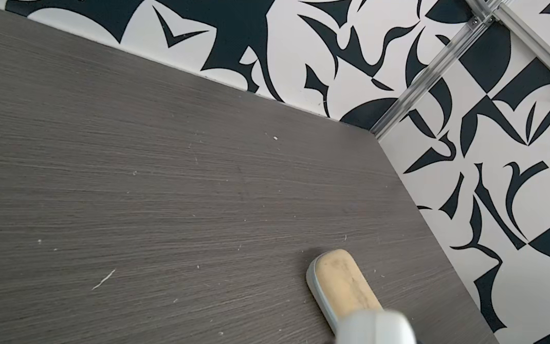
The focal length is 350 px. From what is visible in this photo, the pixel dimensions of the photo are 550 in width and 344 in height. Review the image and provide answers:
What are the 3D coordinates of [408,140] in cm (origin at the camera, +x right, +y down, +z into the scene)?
(37.8, -8.6, 91.6)

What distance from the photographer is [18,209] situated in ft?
1.18

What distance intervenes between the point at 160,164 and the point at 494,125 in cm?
71.8

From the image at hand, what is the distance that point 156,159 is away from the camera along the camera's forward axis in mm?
473

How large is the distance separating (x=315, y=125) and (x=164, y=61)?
1.012ft

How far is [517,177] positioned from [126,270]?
755mm

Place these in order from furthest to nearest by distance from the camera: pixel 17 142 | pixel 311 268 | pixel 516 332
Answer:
pixel 516 332 > pixel 311 268 > pixel 17 142

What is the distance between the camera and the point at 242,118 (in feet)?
2.07

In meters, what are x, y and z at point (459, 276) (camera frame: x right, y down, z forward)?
(0.455, 0.244, 0.770)

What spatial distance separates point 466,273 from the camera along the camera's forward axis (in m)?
0.76

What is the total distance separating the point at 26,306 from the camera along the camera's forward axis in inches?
12.54

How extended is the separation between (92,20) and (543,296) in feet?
3.05

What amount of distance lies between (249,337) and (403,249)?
38.9cm

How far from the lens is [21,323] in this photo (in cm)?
31.0

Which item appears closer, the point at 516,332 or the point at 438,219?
the point at 516,332

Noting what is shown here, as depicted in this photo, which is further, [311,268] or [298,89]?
[298,89]

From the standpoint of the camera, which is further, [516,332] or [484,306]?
[484,306]

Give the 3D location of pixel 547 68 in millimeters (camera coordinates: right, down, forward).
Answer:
(611, -222, 647)

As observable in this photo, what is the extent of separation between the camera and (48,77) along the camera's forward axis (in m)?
0.47

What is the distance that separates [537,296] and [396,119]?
55.0cm

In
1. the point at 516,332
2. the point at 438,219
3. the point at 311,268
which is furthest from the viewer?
the point at 438,219

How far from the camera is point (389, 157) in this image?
961 millimetres

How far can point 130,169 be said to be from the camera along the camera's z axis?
44.4cm
